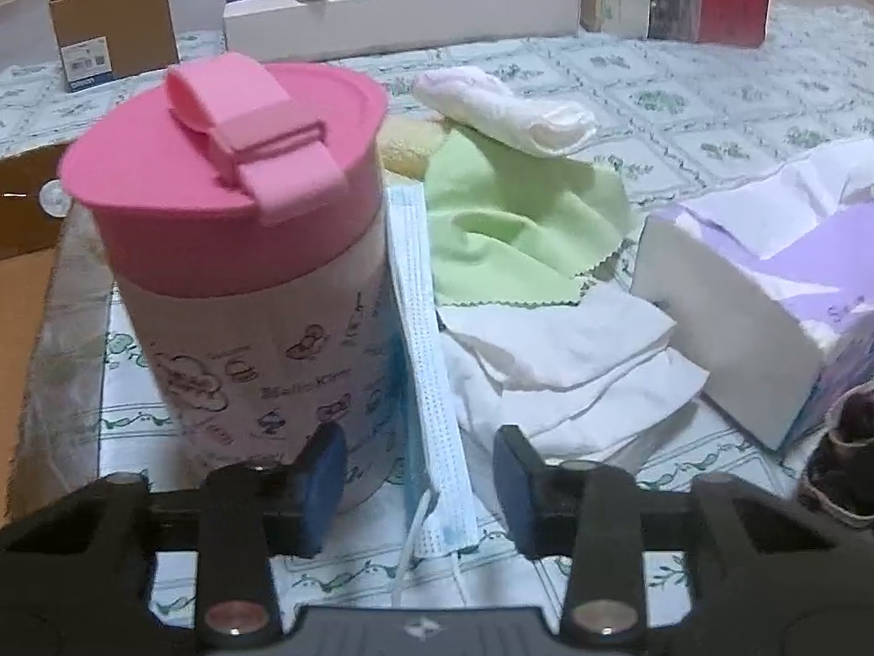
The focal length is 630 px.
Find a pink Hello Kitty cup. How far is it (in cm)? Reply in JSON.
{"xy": [229, 186], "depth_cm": 13.2}
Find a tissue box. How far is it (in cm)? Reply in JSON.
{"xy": [796, 327], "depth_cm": 19.2}
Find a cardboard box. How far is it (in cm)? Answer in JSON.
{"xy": [112, 15], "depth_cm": 53.0}
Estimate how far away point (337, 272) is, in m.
0.161
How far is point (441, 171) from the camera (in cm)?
30.5
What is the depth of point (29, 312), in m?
0.286
